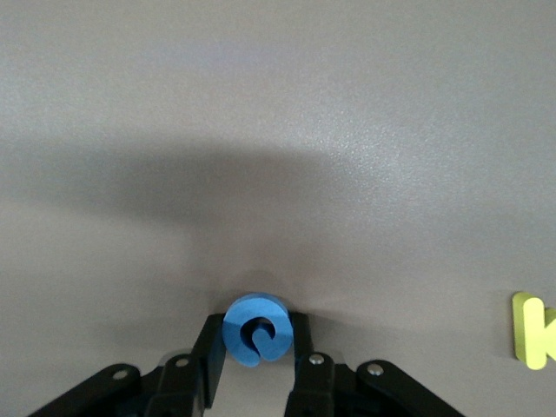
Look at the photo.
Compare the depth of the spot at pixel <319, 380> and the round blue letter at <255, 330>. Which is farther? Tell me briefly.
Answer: The round blue letter at <255, 330> is deeper.
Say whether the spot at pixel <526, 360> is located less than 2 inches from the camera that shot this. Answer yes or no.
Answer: no
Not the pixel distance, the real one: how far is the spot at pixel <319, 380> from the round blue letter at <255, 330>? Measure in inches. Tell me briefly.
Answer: Somewhere around 1.7 inches.
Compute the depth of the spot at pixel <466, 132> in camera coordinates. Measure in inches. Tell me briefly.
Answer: Maybe 5.7 inches.
